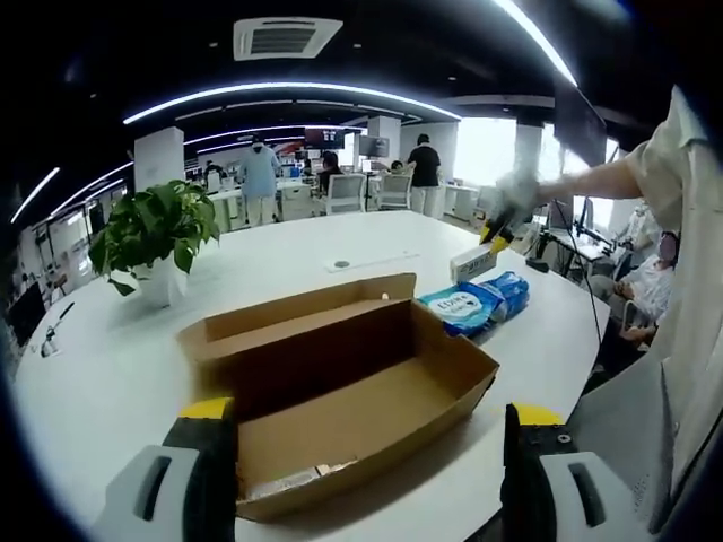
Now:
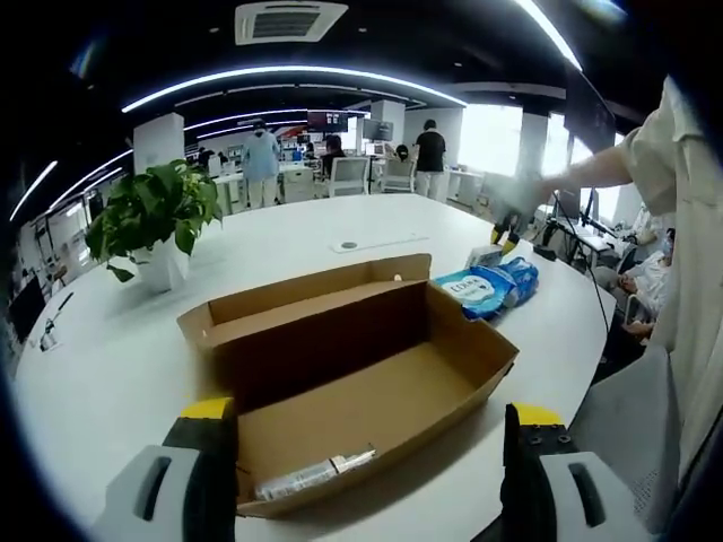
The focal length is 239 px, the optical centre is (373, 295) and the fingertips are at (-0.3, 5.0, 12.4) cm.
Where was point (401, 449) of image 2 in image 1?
[382, 458]
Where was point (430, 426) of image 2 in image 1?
[408, 435]
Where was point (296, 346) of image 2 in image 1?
[288, 360]
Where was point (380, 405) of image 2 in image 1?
[366, 417]
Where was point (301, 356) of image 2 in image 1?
[293, 370]
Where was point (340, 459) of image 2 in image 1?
[325, 467]
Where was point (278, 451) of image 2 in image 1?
[270, 459]
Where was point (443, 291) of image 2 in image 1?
[426, 309]
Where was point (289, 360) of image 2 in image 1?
[282, 374]
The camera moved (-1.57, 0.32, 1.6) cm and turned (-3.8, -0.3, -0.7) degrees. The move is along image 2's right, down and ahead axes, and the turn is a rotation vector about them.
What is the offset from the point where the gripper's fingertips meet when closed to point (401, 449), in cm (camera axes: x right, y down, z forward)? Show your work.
Same point in image 1: (382, 458)
Lens distortion: too large to triangulate
Depth by eye ≈ 15.0 cm
Right of the camera ≈ 2.1 cm
Down from the camera ≈ 11.5 cm
From the fingertips = (right, down, depth) - fingertips = (2.1, 11.5, 15.0) - (-0.3, 5.0, 12.4) = (2.4, 6.5, 2.6) cm
Is that point where the fingertips would close? no
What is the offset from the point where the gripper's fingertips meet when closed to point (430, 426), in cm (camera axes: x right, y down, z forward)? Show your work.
Same point in image 1: (408, 435)
Lens distortion: too large to triangulate
Depth by eye ≈ 14.9 cm
Right of the camera ≈ 4.1 cm
Down from the camera ≈ 9.3 cm
From the fingertips = (right, down, depth) - fingertips = (4.1, 9.3, 14.9) - (-0.3, 5.0, 12.4) = (4.4, 4.3, 2.5) cm
Is that point where the fingertips would close? no
